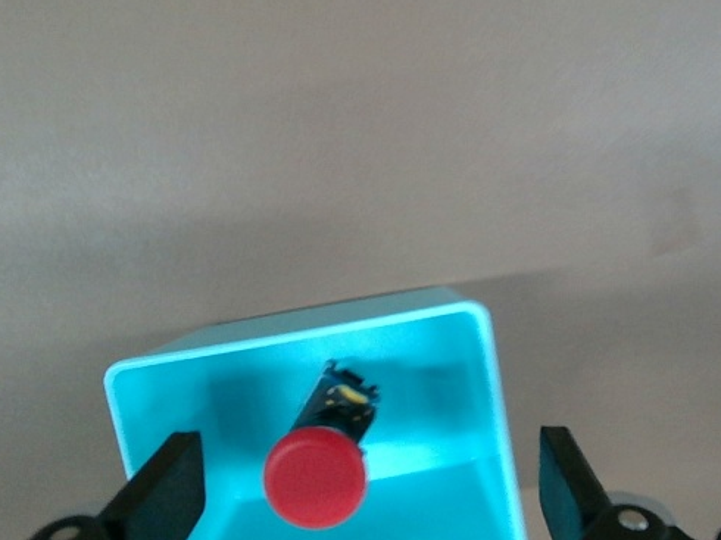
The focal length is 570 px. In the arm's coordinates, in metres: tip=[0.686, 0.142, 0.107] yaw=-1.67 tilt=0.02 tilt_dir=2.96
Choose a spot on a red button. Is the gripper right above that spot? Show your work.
Red button: at (315, 474)
Spot straight below the gripper: (389, 332)
Error right in the image ≈ -0.023 m
Error up in the image ≈ -0.028 m
Image right, in the arm's axes = (cos(yaw), sin(yaw)) = (cos(-1.67), sin(-1.67)) = (-0.099, -0.995)
Image up, in the arm's axes = (-sin(yaw), cos(yaw)) = (0.995, -0.099)
Move = error right × image right + error up × image up = -0.023 × (-0.099, -0.995) + (-0.028) × (0.995, -0.099) = (-0.026, 0.026) m
New position = tip + move = (0.686, 0.142) + (-0.026, 0.026) = (0.660, 0.168) m
Distance to move = √((-0.026)² + 0.026²) = 0.037 m
Lined up (within 0.02 m)? 0.037 ≥ 0.02, so no
